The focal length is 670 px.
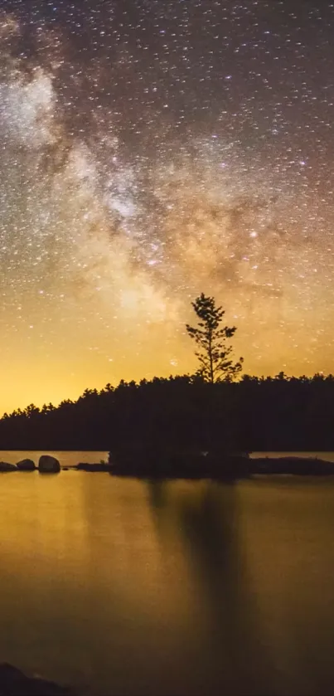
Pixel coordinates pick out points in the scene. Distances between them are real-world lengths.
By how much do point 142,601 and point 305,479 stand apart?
3017 centimetres

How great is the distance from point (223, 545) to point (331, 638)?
8.53 meters

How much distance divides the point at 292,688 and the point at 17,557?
11080 mm

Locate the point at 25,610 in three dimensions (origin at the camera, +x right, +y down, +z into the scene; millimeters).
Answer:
(-2490, 4601, 11688)

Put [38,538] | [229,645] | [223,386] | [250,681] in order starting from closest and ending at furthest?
1. [250,681]
2. [229,645]
3. [38,538]
4. [223,386]

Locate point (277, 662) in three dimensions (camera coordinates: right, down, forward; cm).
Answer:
(146, 417, 883)

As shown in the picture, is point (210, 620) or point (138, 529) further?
point (138, 529)

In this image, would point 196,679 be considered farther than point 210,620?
No

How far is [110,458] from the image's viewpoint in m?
57.5

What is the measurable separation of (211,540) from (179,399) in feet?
146

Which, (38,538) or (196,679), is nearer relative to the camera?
(196,679)

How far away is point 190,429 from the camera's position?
63.0m

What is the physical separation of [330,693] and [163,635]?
10.9 ft

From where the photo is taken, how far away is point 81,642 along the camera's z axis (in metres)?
9.83

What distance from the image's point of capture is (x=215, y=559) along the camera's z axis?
16.1 m

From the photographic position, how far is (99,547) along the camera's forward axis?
62.4 feet

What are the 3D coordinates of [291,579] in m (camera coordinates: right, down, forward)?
(2.64, 4.90, 14.11)

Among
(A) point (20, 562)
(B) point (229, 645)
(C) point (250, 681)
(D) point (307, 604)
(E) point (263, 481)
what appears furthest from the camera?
(E) point (263, 481)

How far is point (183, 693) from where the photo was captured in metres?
7.63

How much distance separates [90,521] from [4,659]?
1654 cm

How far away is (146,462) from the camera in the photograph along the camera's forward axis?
50.1 metres

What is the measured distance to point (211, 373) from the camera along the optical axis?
173ft

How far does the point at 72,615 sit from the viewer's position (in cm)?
1143
